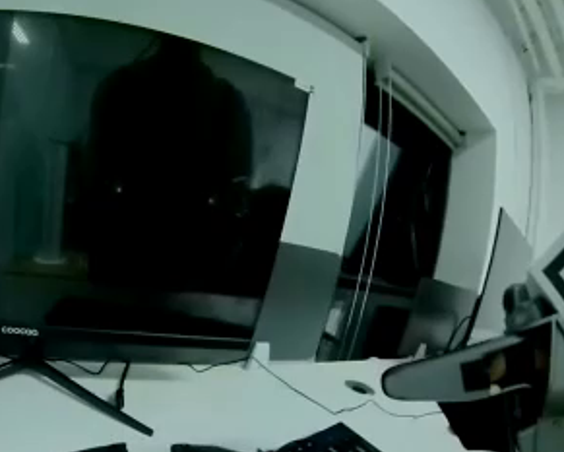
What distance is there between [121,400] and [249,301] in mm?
218

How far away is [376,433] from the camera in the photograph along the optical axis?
427 mm

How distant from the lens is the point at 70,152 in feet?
0.794

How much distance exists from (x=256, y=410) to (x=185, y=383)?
4.90 inches

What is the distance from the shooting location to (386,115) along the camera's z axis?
128.9cm

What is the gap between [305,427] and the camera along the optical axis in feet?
1.278

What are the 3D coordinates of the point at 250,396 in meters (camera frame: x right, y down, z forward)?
(-0.033, 0.274, 0.435)

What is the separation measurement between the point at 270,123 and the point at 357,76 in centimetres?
79.9

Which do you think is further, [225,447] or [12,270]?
[225,447]

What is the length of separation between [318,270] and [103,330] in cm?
43.7

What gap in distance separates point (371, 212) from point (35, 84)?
118.5cm

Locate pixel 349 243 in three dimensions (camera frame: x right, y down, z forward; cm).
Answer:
(25.1, 6.0, 116.6)

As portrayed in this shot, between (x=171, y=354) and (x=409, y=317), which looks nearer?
(x=171, y=354)

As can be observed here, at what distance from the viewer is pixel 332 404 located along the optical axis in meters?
0.487

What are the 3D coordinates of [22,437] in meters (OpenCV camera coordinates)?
(-0.250, 0.217, 0.165)

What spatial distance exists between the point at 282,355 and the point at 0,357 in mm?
529

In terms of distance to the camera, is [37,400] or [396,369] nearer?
[396,369]

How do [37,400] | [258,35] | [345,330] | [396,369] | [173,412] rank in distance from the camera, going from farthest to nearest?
[345,330]
[258,35]
[173,412]
[37,400]
[396,369]

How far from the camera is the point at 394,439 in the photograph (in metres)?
0.423

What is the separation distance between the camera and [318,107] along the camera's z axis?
907 mm

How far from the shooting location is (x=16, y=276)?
0.214 metres

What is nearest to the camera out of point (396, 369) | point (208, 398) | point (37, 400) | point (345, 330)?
point (396, 369)

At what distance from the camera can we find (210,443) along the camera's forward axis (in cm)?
28.7
